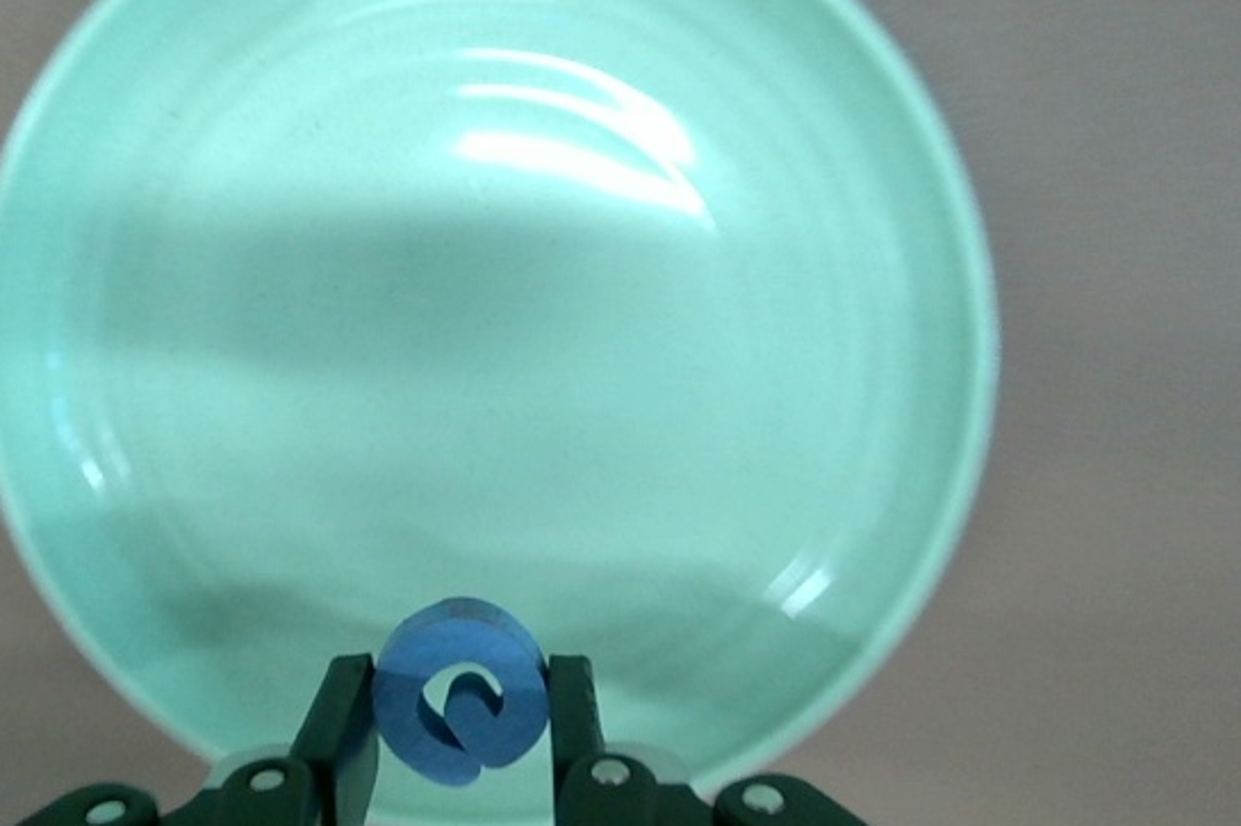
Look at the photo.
the blue letter - width ... 30 mm
which nearer the blue letter vs the mint plate ... the blue letter
the mint plate seen at (237, 333) to the blue letter seen at (451, 690) straight line ... 93 mm
